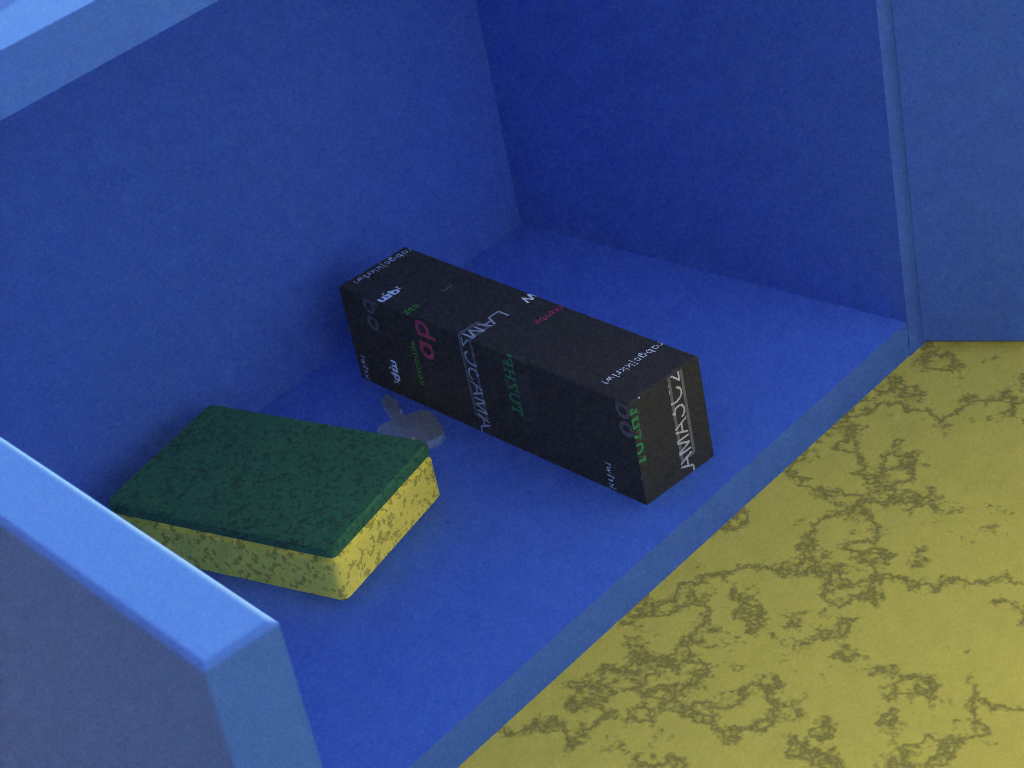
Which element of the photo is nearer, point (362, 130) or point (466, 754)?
point (466, 754)

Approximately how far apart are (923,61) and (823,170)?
6.9 cm

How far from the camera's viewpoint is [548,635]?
78.8cm

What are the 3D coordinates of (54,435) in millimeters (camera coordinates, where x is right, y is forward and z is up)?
(-184, 874, -21)

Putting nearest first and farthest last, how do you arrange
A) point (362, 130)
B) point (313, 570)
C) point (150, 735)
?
1. point (150, 735)
2. point (313, 570)
3. point (362, 130)

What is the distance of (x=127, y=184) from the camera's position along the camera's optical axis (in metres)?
0.871

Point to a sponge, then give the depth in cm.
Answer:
[280,498], 84.5 cm

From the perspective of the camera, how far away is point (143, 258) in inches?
34.90

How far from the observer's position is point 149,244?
88.7 cm

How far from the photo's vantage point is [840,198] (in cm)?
91.0

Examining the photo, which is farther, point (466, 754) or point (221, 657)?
point (466, 754)

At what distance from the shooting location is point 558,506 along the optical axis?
85.5 centimetres

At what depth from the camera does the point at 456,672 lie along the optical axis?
78.0 cm

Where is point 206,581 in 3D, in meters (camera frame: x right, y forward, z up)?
(-0.048, 0.339, -0.031)

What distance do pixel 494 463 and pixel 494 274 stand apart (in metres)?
0.158

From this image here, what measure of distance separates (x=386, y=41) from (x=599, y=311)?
15.2cm

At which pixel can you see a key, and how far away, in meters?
(411, 424), 0.917 meters

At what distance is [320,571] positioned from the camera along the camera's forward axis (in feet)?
2.696

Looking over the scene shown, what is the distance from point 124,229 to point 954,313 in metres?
0.347
